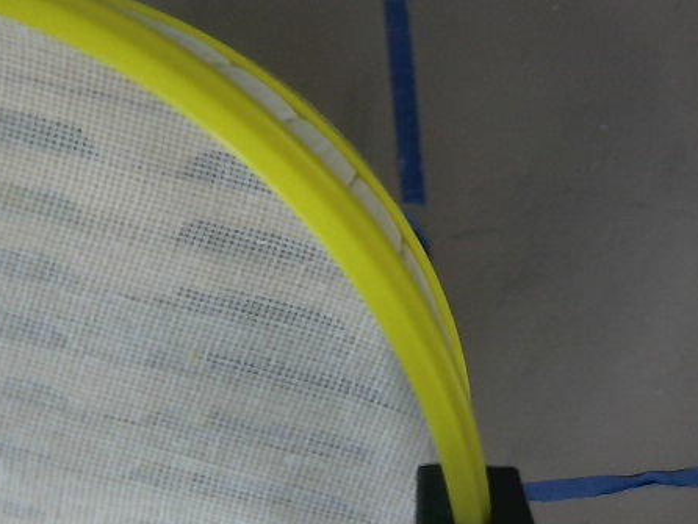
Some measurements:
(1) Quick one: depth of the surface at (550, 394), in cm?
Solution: 31.3 centimetres
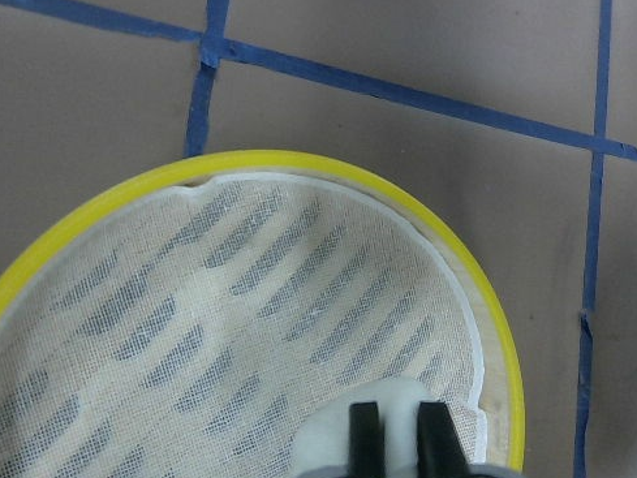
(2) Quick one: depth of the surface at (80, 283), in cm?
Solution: 22.9 centimetres
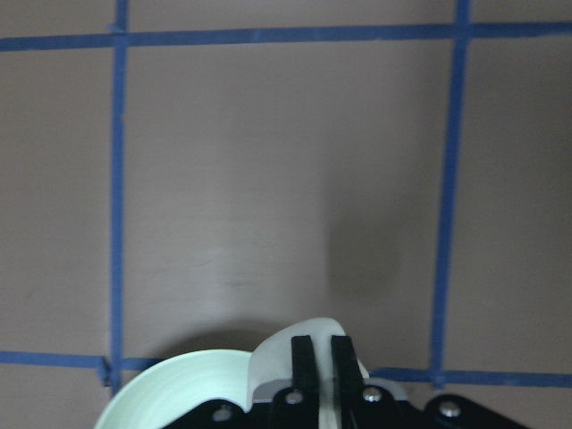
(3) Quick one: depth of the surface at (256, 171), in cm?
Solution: 30.9 centimetres
